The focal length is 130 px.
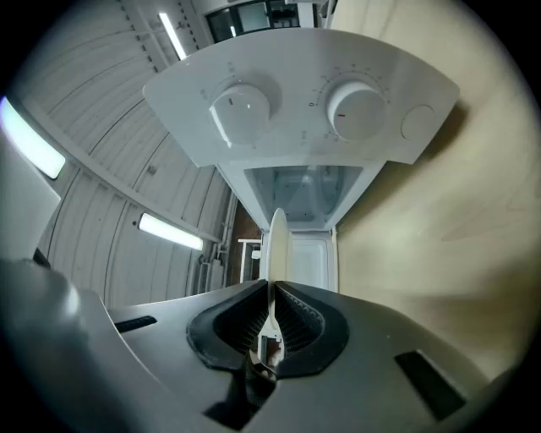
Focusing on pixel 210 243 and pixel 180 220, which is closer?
pixel 180 220

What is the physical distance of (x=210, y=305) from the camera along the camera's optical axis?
0.060 metres

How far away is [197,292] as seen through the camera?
2008mm

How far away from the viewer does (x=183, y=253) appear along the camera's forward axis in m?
2.041

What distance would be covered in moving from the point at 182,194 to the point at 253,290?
266.7cm

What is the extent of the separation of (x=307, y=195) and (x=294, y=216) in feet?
0.339

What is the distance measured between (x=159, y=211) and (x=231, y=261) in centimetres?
193.3

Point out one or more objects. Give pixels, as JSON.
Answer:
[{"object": "plate", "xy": [276, 245]}]

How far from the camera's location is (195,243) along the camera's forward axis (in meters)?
1.957

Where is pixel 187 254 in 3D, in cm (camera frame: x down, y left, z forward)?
(74.8, 160.0, 212.0)

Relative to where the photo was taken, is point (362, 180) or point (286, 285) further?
point (362, 180)

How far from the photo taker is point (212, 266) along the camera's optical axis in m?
2.330

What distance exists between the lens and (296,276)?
413 mm

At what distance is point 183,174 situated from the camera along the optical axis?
2.118 meters

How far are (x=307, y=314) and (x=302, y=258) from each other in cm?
38.3

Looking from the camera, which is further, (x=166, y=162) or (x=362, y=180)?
(x=166, y=162)

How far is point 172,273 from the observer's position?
1734mm

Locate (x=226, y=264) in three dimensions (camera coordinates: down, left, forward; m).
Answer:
(1.114, 1.022, 2.685)
